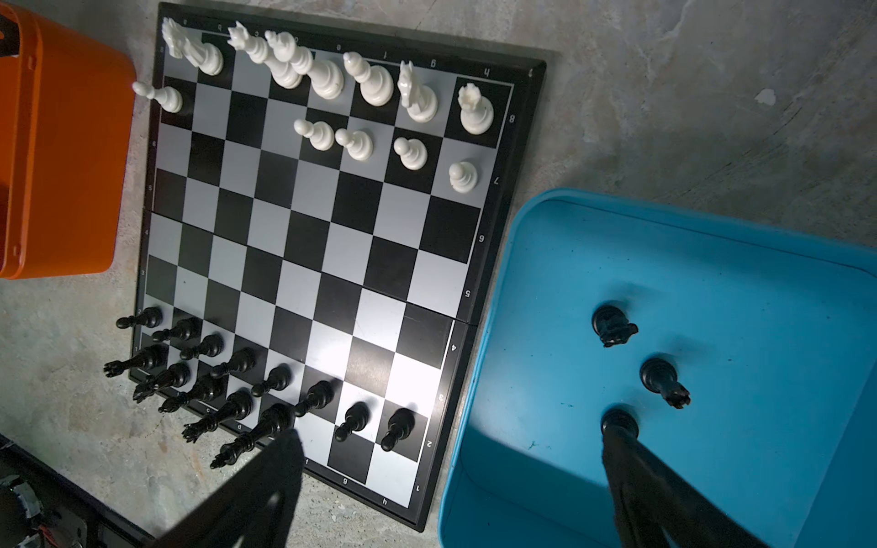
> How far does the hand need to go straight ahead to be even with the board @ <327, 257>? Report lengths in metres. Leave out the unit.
0.127
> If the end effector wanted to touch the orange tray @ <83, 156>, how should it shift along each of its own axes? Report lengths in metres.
left: 0.284, up: 0.053 and forward: 0.194
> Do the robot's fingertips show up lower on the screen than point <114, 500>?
no
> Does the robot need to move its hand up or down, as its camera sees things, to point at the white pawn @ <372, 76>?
up
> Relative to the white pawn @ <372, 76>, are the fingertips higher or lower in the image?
lower
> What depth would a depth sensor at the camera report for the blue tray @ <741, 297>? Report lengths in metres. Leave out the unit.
0.162
